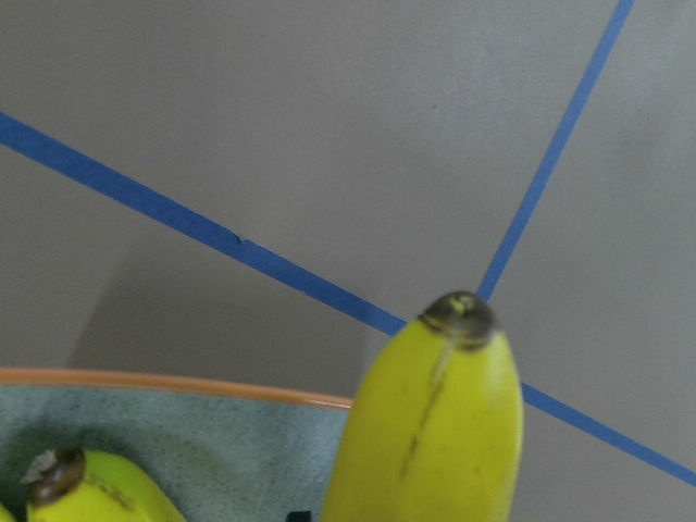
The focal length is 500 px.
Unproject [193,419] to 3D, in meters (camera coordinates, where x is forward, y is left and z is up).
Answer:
(0.168, 0.052, -0.052)

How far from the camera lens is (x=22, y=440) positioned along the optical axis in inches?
6.02

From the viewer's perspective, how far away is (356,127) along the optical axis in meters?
0.233

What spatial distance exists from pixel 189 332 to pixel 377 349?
9.3 cm

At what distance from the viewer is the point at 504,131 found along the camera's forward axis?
0.879 feet

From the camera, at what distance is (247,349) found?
0.745 feet

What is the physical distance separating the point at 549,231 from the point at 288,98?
169 millimetres

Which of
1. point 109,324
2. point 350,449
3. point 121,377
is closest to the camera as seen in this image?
point 350,449

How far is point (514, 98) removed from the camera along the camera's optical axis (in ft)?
0.877

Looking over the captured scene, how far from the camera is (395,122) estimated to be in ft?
0.789

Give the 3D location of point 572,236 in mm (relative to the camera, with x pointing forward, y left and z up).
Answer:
(301, -134, 16)

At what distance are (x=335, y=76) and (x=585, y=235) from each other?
18.2 centimetres

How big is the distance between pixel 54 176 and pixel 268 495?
146 millimetres

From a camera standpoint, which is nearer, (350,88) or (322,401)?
(322,401)

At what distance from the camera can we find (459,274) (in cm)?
27.1

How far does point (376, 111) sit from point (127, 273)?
131mm

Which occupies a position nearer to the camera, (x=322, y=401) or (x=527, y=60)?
(x=322, y=401)

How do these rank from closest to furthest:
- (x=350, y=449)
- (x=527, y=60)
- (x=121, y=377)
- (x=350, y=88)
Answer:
(x=350, y=449)
(x=121, y=377)
(x=350, y=88)
(x=527, y=60)

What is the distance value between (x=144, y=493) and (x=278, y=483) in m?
0.058

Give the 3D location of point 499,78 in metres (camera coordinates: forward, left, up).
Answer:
(0.261, -0.079, 0.096)

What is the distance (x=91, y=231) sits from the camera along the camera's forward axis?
194mm

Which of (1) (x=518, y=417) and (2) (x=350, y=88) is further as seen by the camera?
(2) (x=350, y=88)

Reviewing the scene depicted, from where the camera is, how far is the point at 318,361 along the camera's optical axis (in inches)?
9.57
